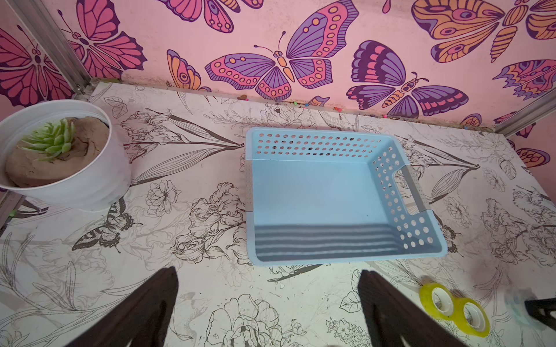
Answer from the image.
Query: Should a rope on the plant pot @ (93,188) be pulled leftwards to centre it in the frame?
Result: No
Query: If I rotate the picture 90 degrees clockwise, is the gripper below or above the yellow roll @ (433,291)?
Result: Above
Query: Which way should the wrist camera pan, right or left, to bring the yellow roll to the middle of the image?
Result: Right
